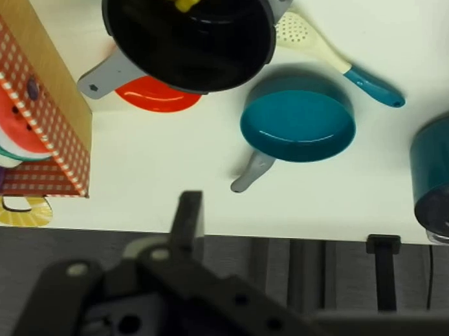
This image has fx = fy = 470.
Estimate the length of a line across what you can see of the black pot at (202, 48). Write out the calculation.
True size ≈ 12.7 cm
Edges: (103, 5), (289, 5)
Size in pixels = 289 - 103 = 186 px
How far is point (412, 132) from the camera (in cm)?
51.4
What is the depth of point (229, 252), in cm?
119.7
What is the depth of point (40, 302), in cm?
9.7
